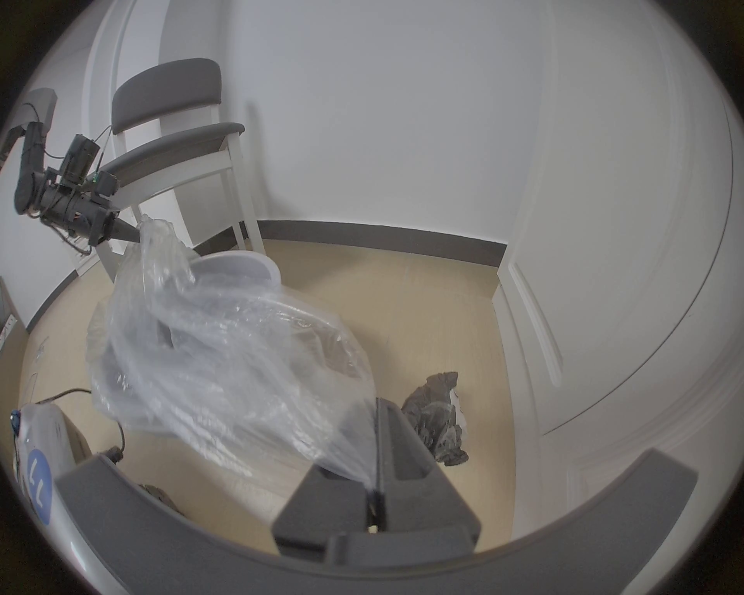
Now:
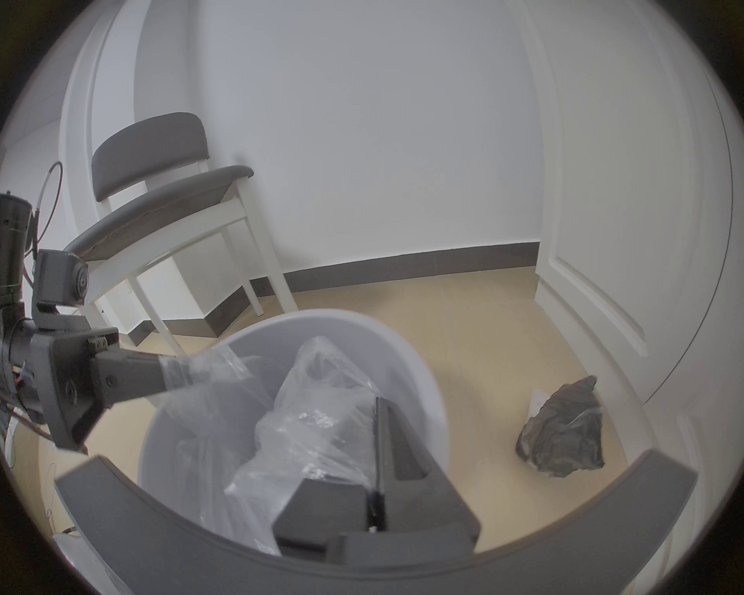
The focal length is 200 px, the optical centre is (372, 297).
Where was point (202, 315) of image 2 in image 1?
[192, 245]
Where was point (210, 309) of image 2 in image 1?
[200, 241]
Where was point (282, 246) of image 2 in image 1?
[275, 195]
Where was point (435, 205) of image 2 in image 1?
[421, 185]
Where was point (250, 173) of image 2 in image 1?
[241, 129]
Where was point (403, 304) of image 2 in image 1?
[367, 271]
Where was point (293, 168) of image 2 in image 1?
[296, 124]
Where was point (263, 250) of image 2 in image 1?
[243, 197]
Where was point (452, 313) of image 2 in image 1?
[405, 290]
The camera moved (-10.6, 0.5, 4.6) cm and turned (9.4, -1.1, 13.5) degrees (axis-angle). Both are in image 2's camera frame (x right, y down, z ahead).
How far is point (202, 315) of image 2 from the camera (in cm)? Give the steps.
Same point in image 1: (192, 245)
Lens distortion: too large to triangulate
Depth by eye ~ 59.8 cm
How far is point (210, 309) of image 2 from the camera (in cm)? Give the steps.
Same point in image 1: (200, 241)
Lens distortion: too large to triangulate
Depth by eye ~ 62.9 cm
